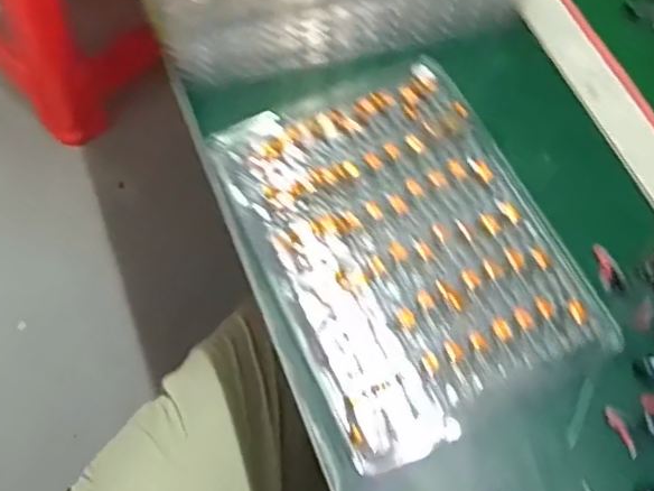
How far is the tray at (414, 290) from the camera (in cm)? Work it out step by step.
Edge pixels: (291, 105), (457, 441)
Real span ≈ 26.5 cm
Span in pixels = √((457 − 291)² + (441 − 105)²) = 375 px
Focal length ≈ 710 px
Depth = focal length × real span ÷ span in pixels = 710 × 26.5 ÷ 375 = 50.2 cm
